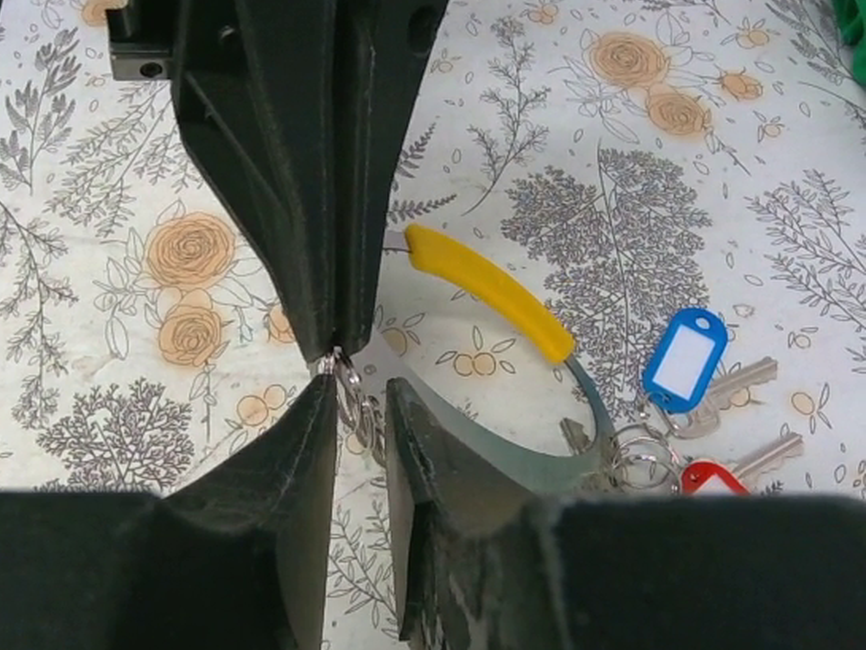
Pulling a blind down over this picture from the top, which disappears first: the red tag at column 709, row 479 or the blue-tagged key at column 687, row 355? Answer in JSON.
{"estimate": "the blue-tagged key"}
Where, right or left, would the blue-tagged key at column 687, row 355 be in a left-right mirrored copy of the picture? Answer in JSON.
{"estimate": "left"}
